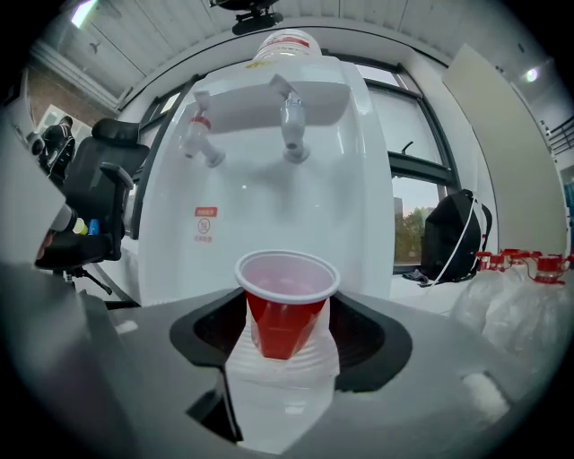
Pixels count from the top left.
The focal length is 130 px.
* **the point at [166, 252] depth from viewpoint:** 5.8 inches
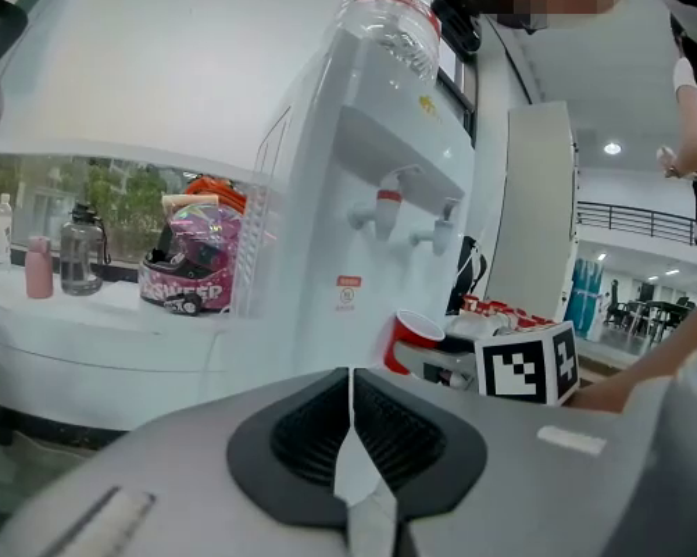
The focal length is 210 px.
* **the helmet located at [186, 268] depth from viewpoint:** 15.3 inches
